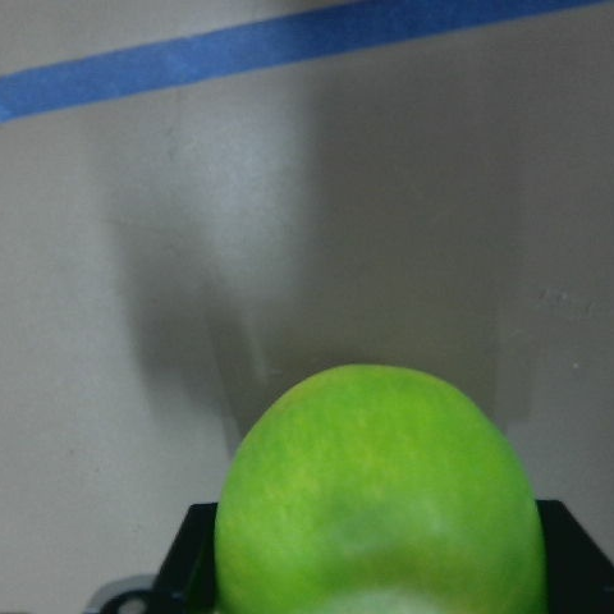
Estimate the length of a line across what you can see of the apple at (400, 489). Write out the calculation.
Actual span: about 7.0 cm
Endpoints: (223, 489), (530, 489)
Span in the image = 530 - 223 = 307 px
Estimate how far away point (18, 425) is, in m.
0.175
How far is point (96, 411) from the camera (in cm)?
17.3
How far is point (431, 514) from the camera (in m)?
0.118
